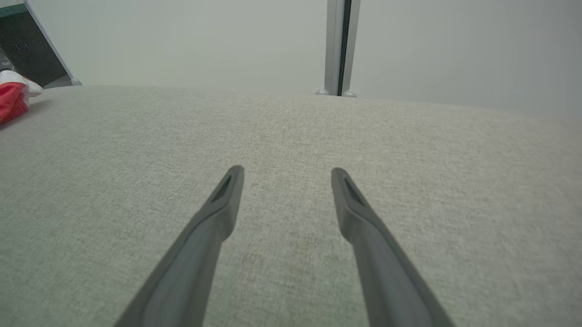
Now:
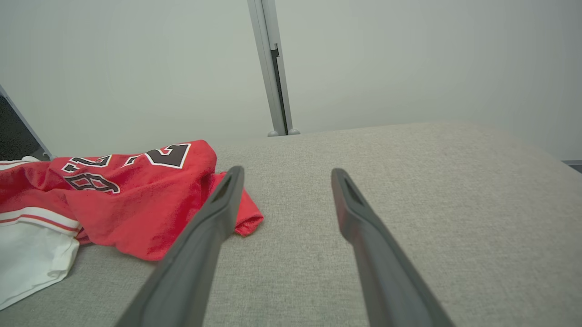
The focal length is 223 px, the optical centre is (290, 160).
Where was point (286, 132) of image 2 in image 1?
[339, 93]
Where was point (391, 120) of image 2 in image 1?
[488, 101]
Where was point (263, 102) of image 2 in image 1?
[319, 47]
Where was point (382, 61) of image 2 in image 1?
[508, 13]
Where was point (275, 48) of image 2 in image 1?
out of view
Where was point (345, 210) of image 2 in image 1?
on the gripper
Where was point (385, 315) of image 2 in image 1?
on the gripper
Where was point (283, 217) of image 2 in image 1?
hidden
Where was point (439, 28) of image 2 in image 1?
out of view
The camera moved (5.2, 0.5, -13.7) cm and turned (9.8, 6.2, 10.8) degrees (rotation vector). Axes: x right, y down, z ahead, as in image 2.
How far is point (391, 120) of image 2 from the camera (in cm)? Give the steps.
Same point in image 1: (488, 101)
Lens distortion: too large to triangulate
Depth by eye ≈ 68.6 cm
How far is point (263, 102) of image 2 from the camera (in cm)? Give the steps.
Same point in image 1: (319, 47)
Lens distortion: small
With the camera's turn undone = (319, 47) rotated by (-9.8, -6.2, -10.8) degrees = (277, 91)
Parallax in x = 277 − 263 = 14 px
Pixels from centre = 277 − 290 = -13 px
Depth = (focal length × move right − pixels from centre × move ahead) / parallax = (223 × 5.2 − (-13) × (-13.7)) / 14 = (1159.6 − 178.1) / 14 = 981.5 / 14 = 70.1 cm
